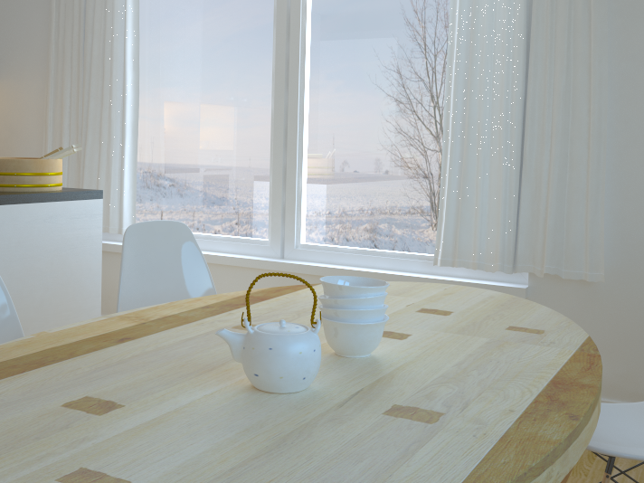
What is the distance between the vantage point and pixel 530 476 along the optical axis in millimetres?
1174

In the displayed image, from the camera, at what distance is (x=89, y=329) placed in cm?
189

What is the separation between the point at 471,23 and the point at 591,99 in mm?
656

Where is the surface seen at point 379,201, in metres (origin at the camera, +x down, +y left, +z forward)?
(-0.21, -0.30, 4.20)

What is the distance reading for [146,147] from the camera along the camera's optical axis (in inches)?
192

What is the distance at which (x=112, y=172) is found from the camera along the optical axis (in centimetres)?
476

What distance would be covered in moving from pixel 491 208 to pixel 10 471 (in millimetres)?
2932

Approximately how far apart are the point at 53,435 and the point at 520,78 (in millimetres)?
2917

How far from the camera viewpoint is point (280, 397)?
1.44 m

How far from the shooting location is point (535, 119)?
11.9 ft

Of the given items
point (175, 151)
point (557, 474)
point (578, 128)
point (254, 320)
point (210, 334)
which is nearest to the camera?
point (557, 474)

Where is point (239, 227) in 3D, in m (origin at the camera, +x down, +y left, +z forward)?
(-0.08, 0.48, 4.62)

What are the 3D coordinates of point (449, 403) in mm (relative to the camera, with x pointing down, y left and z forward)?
(283, -222, 1439)

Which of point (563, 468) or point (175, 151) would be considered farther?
point (175, 151)

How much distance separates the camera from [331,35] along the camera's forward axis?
4.24m

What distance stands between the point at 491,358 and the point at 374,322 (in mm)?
278

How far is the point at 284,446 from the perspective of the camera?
3.98 feet

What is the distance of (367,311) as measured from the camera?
5.52 ft

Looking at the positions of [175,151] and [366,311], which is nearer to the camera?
[366,311]

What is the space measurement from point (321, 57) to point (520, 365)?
2890mm

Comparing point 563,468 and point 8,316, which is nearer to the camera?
point 563,468

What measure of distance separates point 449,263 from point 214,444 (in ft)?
9.08

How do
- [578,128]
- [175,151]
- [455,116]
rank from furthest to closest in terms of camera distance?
[175,151], [455,116], [578,128]
